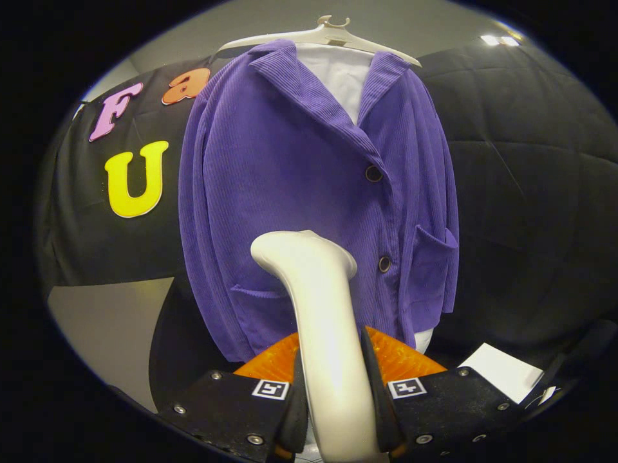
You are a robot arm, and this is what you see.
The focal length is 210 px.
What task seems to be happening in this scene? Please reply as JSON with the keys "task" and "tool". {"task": "steaming or tending to a hanging garment", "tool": "white handheld device that looks like a garment steamer"}
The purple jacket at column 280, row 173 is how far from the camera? The purple jacket at column 280, row 173 sits 0.224m from the camera.
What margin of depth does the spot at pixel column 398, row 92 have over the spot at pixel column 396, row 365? The spot at pixel column 398, row 92 is farther from the camera than the spot at pixel column 396, row 365 by 0.144m.
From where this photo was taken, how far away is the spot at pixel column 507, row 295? In camera coordinates, the spot at pixel column 507, row 295 has a depth of 0.448m.
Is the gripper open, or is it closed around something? Closed around a white handle
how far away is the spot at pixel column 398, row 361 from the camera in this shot Seen from the camera, the spot at pixel column 398, row 361 lies at a depth of 0.082m.
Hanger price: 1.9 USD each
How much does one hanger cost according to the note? 1.9 USD
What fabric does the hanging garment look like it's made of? Ribbed corduroy
